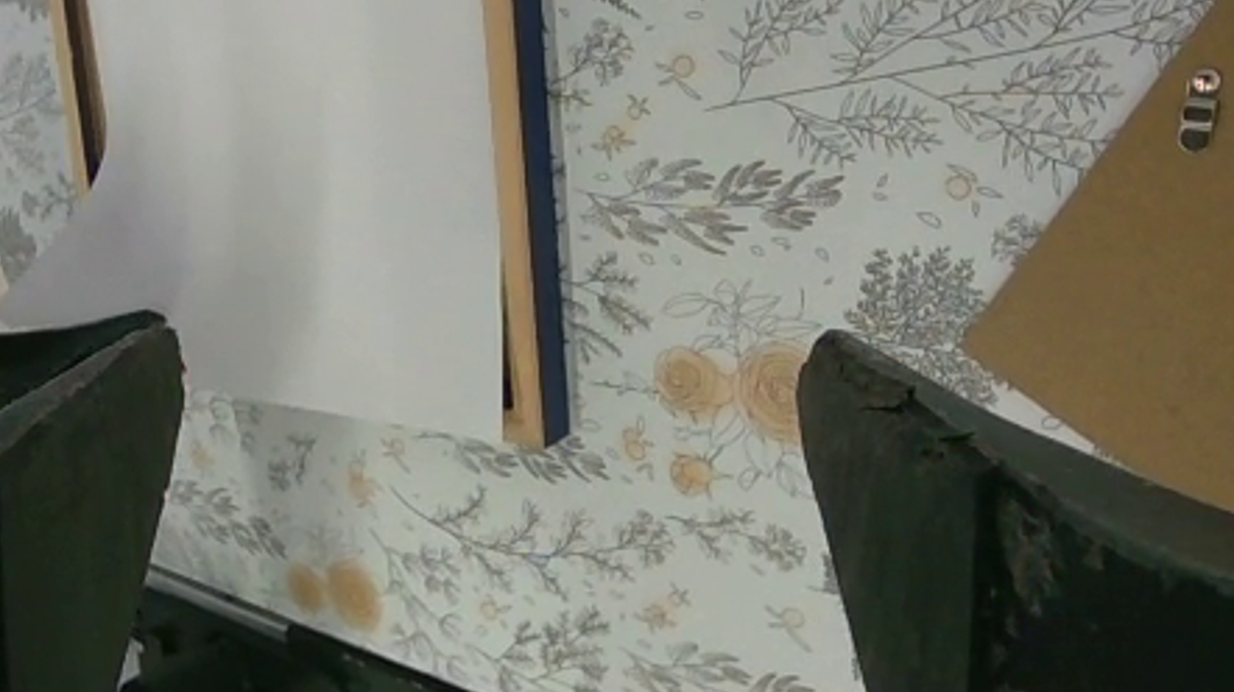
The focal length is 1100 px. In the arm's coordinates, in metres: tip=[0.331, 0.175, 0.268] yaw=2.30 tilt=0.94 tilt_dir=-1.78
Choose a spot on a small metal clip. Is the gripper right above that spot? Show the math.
Small metal clip: pixel (1204, 85)
Going straight down, the gripper lands at: (993, 168)
Error right in the image ≈ 0.056 m
Error up in the image ≈ 0.028 m
Image right, in the arm's axes = (cos(yaw), sin(yaw)) = (cos(2.30), sin(2.30)) = (-0.666, 0.746)
Image up, in the arm's axes = (-sin(yaw), cos(yaw)) = (-0.746, -0.666)
Move = error right · image right + error up · image up = 0.056 · (-0.666, 0.746) + 0.028 · (-0.746, -0.666) = (-0.058, 0.023) m
New position = tip + move = (0.331, 0.175) + (-0.058, 0.023) = (0.273, 0.198) m
Distance to move = √((-0.058)² + 0.023²) = 0.062 m
Lined up (within 0.02 m)? 0.062 ≥ 0.02, so no
